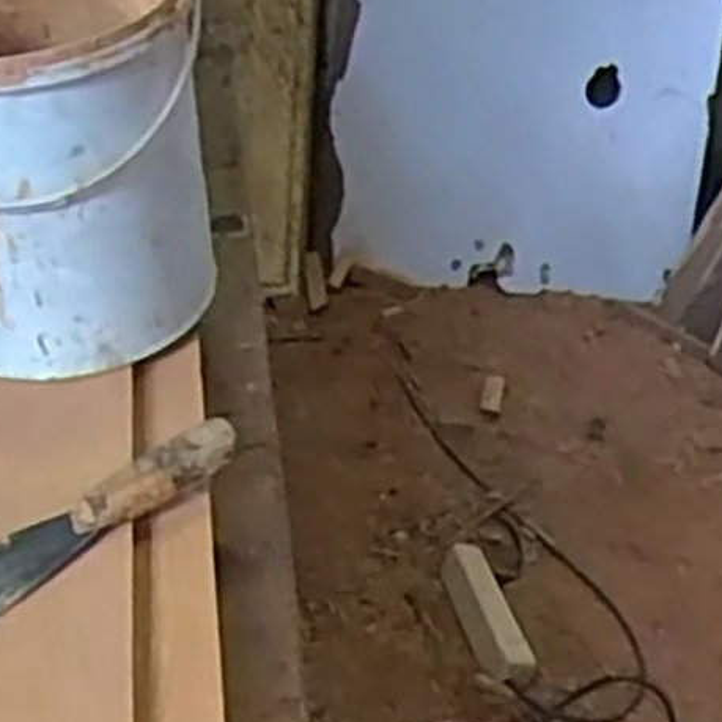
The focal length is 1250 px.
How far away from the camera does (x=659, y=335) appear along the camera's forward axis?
2141 millimetres

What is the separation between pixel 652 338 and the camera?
6.990 feet

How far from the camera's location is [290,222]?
6.801ft

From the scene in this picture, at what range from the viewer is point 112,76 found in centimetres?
58.1

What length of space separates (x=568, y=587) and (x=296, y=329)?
2.082 feet

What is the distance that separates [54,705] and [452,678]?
1001 millimetres

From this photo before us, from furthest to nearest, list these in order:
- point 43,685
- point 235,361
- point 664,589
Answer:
point 664,589 → point 235,361 → point 43,685

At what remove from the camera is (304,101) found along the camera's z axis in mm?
2138

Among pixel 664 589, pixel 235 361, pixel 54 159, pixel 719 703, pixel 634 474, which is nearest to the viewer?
pixel 54 159

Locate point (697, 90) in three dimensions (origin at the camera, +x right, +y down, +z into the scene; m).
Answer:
(0.600, -0.483, 2.264)

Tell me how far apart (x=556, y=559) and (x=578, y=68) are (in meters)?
0.93

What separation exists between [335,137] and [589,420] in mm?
659

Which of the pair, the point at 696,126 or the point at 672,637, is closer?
the point at 672,637

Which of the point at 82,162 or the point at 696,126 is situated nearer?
the point at 82,162

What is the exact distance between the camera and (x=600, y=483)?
1818mm

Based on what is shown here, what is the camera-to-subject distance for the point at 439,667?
147.9 cm

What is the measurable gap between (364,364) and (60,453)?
1.33 meters

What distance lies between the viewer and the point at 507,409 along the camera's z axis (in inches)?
75.08

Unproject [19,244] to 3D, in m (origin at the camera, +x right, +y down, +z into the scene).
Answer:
(-0.170, -0.058, 0.619)

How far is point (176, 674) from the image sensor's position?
55.6 cm

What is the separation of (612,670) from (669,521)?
12.76 inches

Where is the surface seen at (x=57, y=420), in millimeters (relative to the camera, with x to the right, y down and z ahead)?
(-159, 31, 652)

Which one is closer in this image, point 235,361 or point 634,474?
point 235,361
